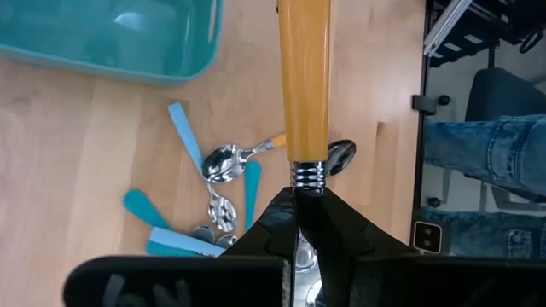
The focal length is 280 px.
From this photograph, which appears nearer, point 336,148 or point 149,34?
point 149,34

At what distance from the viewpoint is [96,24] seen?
278mm

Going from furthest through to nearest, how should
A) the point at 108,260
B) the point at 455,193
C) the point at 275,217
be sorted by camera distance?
the point at 455,193 > the point at 275,217 > the point at 108,260

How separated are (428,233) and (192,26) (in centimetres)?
44.0

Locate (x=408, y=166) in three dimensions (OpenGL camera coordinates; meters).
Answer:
(0.220, -0.018, -0.456)

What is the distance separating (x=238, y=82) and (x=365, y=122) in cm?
20.4

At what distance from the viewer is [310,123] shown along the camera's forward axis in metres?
0.086

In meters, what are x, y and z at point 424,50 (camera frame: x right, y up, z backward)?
(0.263, 0.186, -0.484)

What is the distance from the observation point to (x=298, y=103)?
3.35 inches

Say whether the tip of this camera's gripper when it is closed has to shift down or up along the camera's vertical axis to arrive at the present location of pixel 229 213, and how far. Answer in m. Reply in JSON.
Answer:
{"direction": "down", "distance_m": 0.048}

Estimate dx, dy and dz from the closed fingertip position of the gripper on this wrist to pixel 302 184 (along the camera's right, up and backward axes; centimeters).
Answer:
(-0.1, 1.0, 1.8)

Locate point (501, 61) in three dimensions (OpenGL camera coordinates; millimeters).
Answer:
(1370, 572, -1656)

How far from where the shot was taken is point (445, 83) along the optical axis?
175.0 centimetres

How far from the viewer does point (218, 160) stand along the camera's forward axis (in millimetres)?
302

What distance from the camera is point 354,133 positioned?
412 millimetres

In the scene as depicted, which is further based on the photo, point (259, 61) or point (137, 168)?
point (259, 61)

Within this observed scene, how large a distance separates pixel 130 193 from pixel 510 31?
76.1cm

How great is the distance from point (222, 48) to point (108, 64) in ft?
0.411

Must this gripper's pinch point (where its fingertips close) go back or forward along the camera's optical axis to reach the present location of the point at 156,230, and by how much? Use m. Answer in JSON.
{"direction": "forward", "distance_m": 0.169}

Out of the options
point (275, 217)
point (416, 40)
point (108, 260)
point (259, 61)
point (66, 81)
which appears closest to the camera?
point (108, 260)

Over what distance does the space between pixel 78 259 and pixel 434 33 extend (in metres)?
0.599

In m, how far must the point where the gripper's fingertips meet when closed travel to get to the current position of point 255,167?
0.235

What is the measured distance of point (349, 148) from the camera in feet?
1.226

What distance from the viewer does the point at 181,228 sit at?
30.6 cm

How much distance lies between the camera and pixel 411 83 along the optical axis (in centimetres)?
46.8

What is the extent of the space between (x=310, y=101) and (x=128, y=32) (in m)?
0.288
